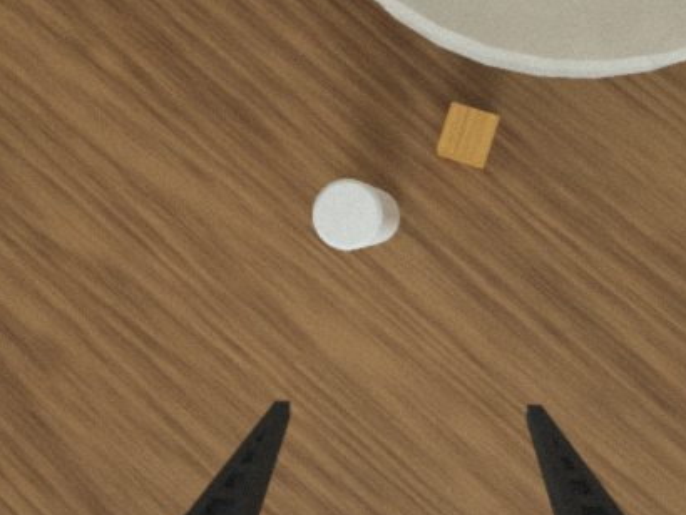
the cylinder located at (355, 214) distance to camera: 181mm
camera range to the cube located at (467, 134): 207mm
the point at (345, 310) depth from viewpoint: 241mm
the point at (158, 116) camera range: 253mm
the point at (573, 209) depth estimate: 219mm
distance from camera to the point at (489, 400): 231mm
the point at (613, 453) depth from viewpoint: 222mm
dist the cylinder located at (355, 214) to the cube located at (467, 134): 60mm
